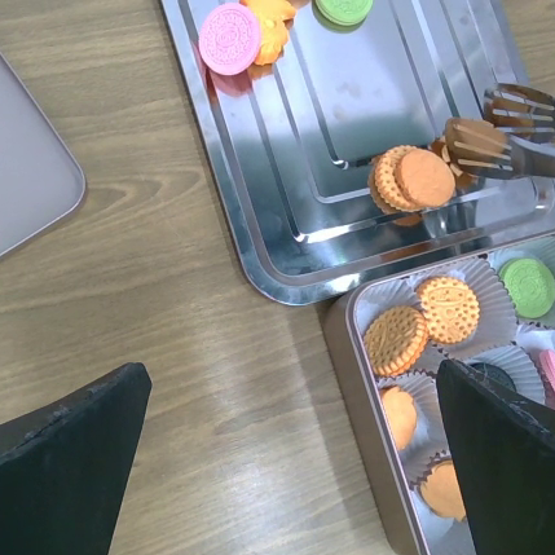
1. If the photo were mistakenly rotated 180 degrees and then flipped left-to-right, which side of centre would the round orange cookie at [449, 300] be on, left or right?
right
2. Is a leftward sweep from the image centre the one that risks meeting the green cookie at [529, 281]?
no
3. Rotate this image 180 degrees: would the green cookie at [529, 281] then appear higher than the pink cookie at [230, 31]?
yes
